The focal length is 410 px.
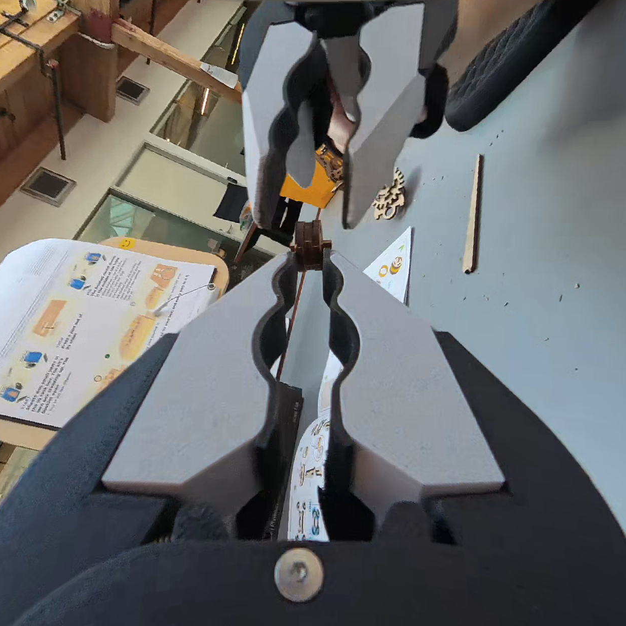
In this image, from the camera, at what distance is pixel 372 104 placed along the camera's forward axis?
148mm

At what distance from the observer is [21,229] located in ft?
13.93

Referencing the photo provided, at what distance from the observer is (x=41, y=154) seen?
466.0 cm

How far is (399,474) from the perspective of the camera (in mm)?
67

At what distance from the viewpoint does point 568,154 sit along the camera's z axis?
221mm

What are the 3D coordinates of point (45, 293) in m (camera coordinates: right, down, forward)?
(-0.405, -0.032, 0.610)

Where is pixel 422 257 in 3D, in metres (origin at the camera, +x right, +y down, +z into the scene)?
(0.089, -0.047, 0.332)

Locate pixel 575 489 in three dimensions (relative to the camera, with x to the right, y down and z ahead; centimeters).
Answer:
(4.1, 2.7, 6.5)

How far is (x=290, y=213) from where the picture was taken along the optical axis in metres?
3.24

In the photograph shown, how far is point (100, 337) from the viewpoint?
58.4 centimetres

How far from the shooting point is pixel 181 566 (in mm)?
53

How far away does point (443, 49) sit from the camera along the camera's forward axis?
156 millimetres

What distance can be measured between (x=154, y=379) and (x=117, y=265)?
2.078 ft
